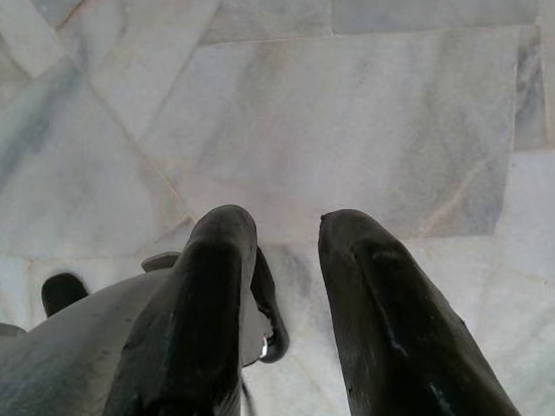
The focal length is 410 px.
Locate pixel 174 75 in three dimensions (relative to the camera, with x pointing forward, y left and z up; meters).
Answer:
(0.667, 0.171, 0.220)

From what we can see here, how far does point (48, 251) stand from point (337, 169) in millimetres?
497

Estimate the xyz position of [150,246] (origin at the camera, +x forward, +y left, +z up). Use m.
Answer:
(0.667, 0.208, -0.063)

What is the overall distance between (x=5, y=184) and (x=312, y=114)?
20.80 inches

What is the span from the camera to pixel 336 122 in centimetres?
65.4

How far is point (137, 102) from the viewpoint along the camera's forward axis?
0.67 m

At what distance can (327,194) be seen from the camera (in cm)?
65.3

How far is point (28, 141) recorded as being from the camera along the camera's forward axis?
0.68 metres

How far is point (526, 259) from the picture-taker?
2.091 feet

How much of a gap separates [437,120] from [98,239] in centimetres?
58.6

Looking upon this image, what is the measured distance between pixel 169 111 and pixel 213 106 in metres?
0.07

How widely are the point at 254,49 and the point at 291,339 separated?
18.58 inches

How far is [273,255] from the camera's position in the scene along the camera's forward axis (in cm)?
65.5

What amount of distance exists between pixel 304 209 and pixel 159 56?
1.146 feet

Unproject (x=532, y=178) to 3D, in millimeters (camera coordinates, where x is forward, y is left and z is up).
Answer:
(639, -401, 47)

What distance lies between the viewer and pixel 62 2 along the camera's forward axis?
2.226ft

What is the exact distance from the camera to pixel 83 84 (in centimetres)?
67.5

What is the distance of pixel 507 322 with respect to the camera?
63.9 centimetres
